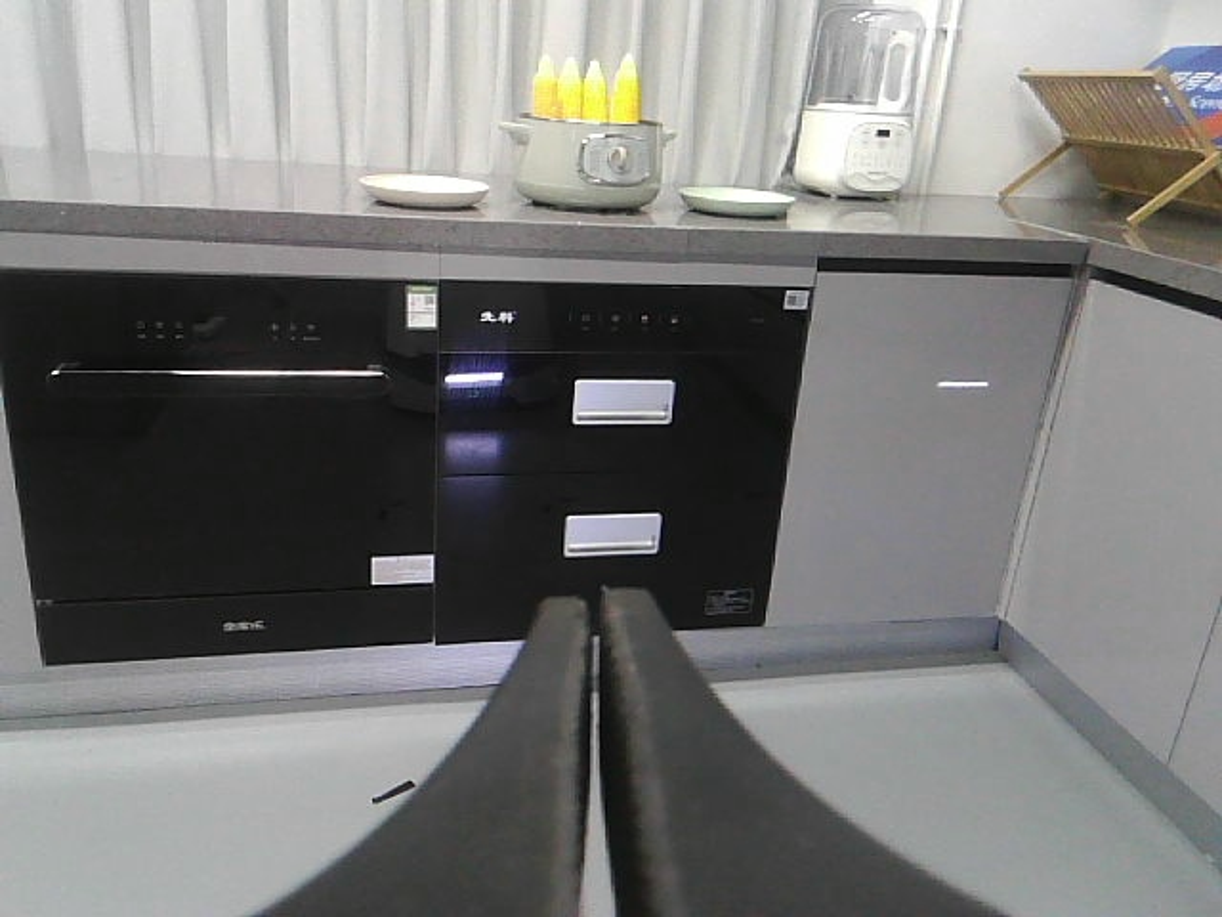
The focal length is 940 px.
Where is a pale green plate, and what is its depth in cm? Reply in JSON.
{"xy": [739, 201], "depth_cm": 151.8}
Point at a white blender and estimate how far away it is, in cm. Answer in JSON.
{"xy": [863, 106], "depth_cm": 188.3}
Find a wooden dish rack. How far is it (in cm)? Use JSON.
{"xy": [1125, 125], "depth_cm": 185.8}
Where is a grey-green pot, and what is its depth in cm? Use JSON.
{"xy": [589, 161], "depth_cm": 142.7}
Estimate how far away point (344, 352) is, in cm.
137.7
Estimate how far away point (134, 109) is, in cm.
178.6
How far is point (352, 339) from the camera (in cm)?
137.2
